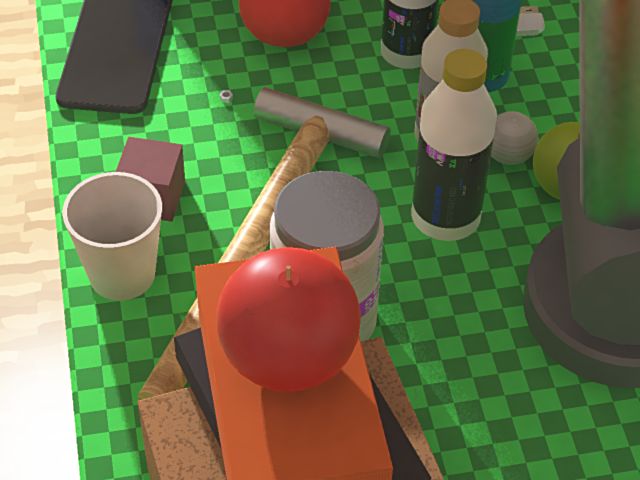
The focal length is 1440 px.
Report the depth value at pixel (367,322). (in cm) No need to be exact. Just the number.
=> 103
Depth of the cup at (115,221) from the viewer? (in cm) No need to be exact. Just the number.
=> 108
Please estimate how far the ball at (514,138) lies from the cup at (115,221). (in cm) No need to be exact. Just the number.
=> 32
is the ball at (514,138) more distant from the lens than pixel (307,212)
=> Yep.
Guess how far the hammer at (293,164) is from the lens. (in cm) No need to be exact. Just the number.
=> 113
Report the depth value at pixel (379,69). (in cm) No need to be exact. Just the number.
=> 123
